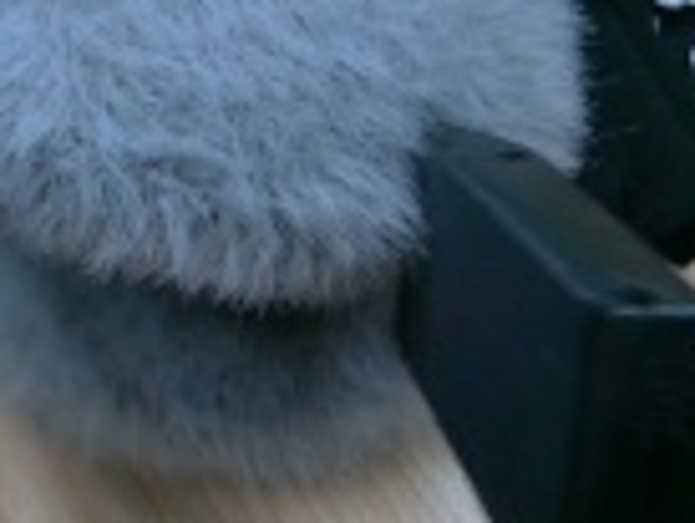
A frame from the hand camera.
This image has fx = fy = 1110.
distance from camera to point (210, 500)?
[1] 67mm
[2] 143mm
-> 2
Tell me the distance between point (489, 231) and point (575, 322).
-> 13mm
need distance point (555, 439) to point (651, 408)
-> 6mm
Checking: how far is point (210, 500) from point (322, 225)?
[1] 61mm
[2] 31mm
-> 1
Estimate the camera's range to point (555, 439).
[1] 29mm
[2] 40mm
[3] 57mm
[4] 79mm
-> 4
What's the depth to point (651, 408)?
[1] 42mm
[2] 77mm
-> 2
